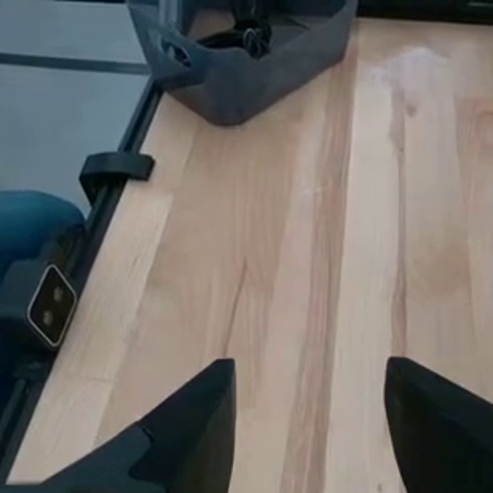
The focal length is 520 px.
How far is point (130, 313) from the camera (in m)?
0.36
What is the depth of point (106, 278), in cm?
38.0
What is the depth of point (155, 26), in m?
0.44
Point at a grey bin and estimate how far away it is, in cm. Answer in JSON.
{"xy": [227, 82], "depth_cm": 43.0}
